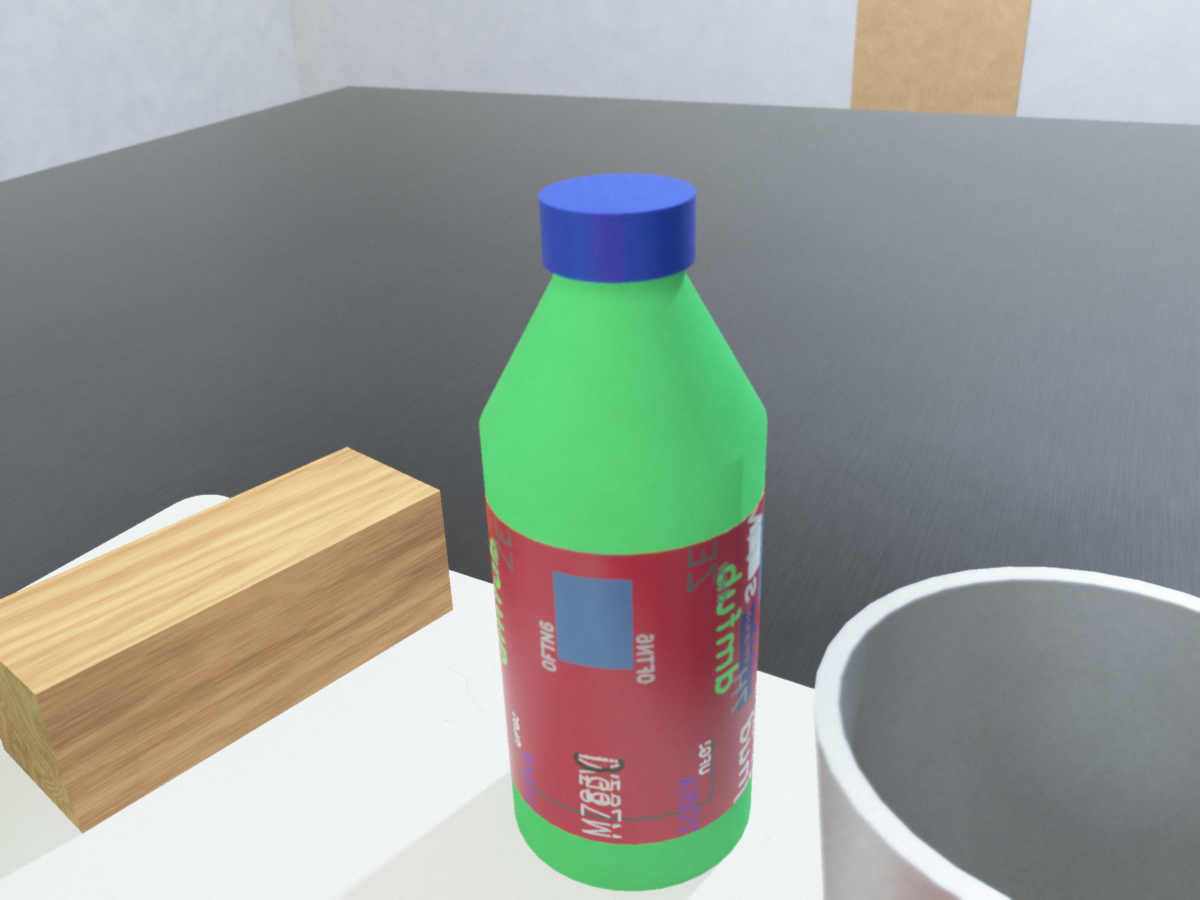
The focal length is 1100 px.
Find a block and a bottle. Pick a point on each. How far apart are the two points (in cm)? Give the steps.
Block: pixel (213, 628), depth: about 28.7 cm
Bottle: pixel (626, 547), depth: about 21.1 cm
Difference in the image plane: about 10.9 cm
Depth difference = 28.7 - 21.1 = 7.6 cm
Total distance = sqrt(difference in the image plane^2 + depth difference^2) = sqrt(10.9^2 + 7.6^2) = 13.3 cm
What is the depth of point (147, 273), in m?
0.69
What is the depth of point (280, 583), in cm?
29.9
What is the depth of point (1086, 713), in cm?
17.0
